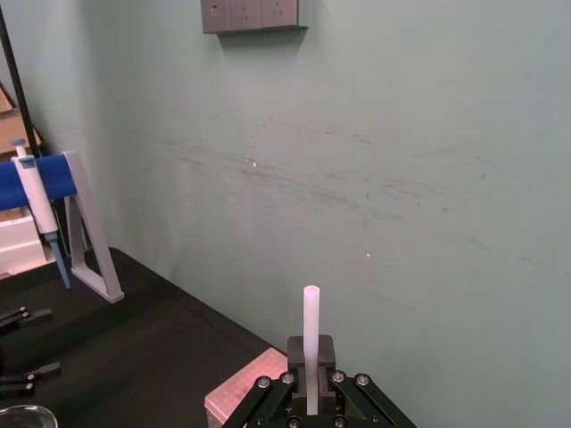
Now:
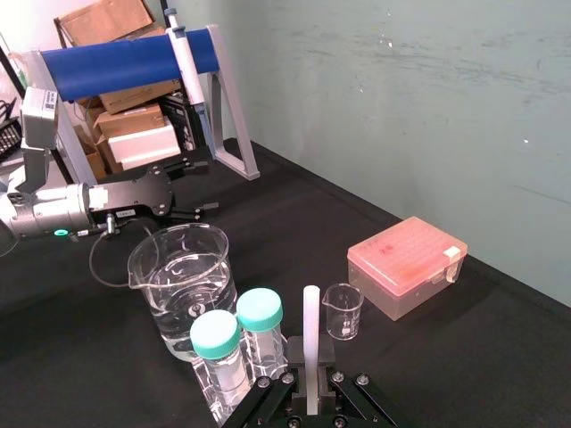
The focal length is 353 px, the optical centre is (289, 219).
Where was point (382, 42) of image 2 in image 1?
[247, 161]
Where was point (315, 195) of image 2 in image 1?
[182, 319]
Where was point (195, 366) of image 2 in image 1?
out of view
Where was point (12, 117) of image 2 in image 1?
out of view
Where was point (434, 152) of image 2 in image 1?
[299, 259]
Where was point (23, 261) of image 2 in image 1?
out of view
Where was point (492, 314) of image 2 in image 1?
out of view
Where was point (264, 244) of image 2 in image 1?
[120, 389]
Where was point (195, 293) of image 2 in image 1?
out of view
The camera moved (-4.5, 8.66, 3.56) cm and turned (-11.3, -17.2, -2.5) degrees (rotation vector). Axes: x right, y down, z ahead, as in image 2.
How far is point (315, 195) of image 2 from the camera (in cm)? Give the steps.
Same point in image 1: (182, 319)
Lens distortion: small
Without the rotation = (182, 319) rotated by (11.3, 17.2, 2.5) degrees = (291, 242)
Disparity in y = 242 - 195 = 47 px
Pixels from centre = 242 - 219 = 23 px
Depth = (focal length * move down - pixels from centre * move ahead) / disparity = (353 * 8.66 - 23 * 3.56) / 47 = (3056.98 - 81.88) / 47 = 2975.1 / 47 = 63.3 cm
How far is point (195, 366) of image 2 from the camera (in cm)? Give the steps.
Same point in image 1: out of view, so can't triangulate
Depth by eye ~ 28.6 cm
